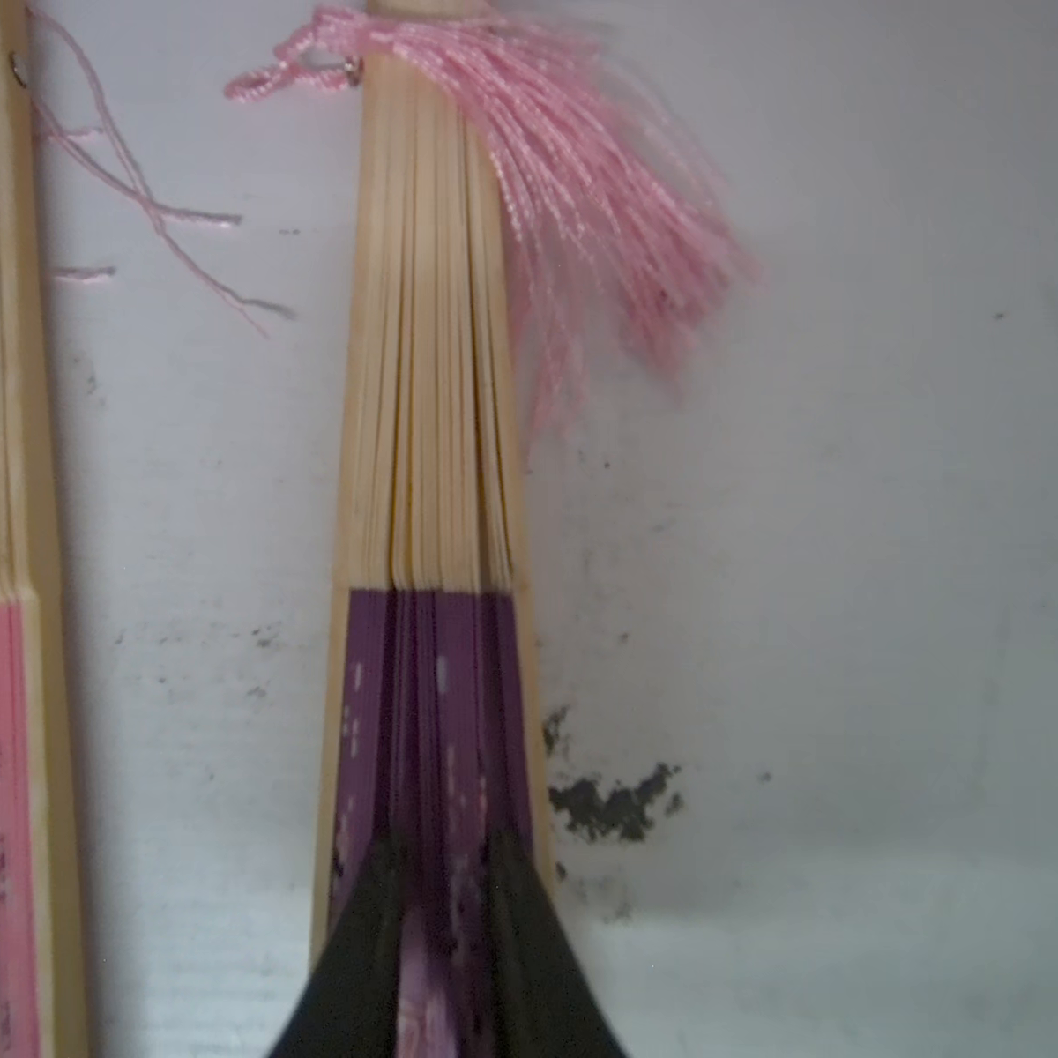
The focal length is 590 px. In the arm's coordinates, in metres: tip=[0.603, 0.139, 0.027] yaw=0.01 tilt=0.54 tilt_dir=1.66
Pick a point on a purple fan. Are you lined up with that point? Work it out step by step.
Purple fan: pixel (427, 714)
Spot straight below the gripper: (447, 862)
Error right in the image ~ -0.004 m
Error up in the image ~ 0.023 m
Image right, in the arm's axes = (cos(yaw), sin(yaw)) = (cos(0.01), sin(0.01)) = (1.000, 0.010)
Image up, in the arm's axes = (-sin(yaw), cos(yaw)) = (-0.010, 1.000)
Move = error right * image right + error up * image up = -0.004 * (1.000, 0.010) + 0.023 * (-0.010, 1.000) = (-0.004, 0.023) m
Goal = tip + move = (0.603, 0.139) + (-0.004, 0.023) = (0.599, 0.162) m
Distance to move = sqrt((-0.004)**2 + 0.023**2) = 0.023 m
Lined up (within 0.02 m)? 0.023 >= 0.02, so no
